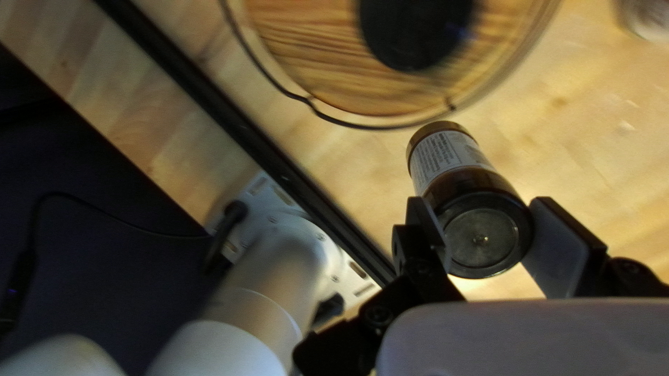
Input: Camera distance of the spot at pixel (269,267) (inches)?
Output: 13.2 in
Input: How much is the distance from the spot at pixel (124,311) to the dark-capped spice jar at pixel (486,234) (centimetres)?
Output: 64.8 cm
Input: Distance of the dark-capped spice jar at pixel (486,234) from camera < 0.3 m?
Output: yes
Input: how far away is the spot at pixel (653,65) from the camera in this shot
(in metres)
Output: 0.272 m
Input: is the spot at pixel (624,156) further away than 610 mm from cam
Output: no
